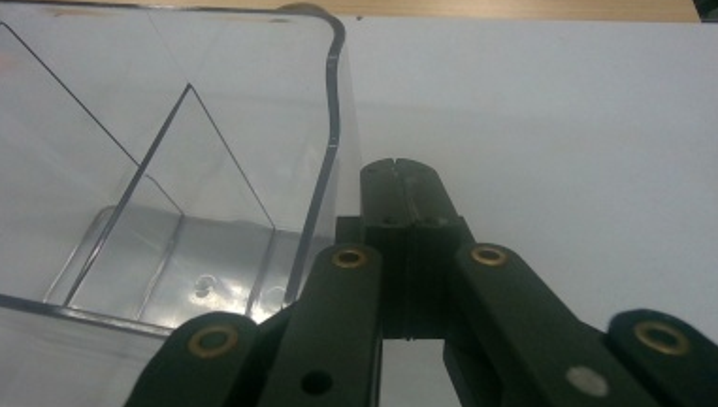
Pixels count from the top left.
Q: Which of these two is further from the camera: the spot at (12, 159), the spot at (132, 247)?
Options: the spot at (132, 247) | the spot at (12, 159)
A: the spot at (12, 159)
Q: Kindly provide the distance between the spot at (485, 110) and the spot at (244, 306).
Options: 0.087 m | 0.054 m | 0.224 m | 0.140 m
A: 0.140 m
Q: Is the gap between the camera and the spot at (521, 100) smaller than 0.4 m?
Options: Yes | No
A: Yes
